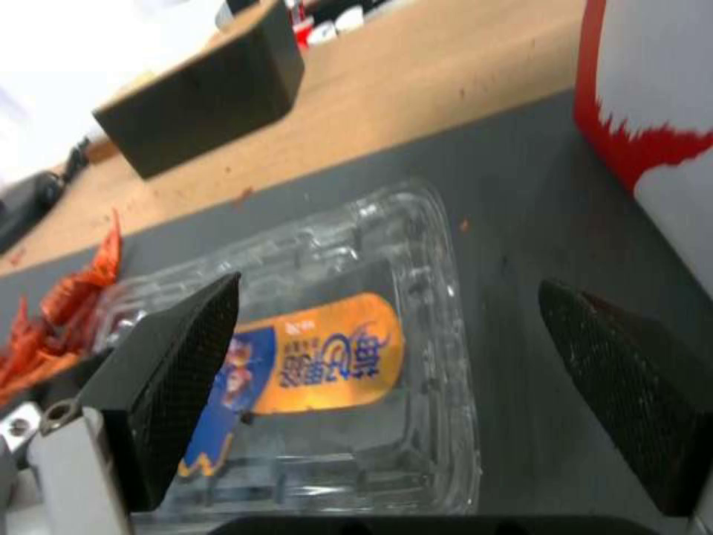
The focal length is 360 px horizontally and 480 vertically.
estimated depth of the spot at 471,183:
23 cm
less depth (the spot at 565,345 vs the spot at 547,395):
the spot at 565,345
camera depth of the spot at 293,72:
43 cm
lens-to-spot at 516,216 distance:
21 cm
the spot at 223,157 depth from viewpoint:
41 cm
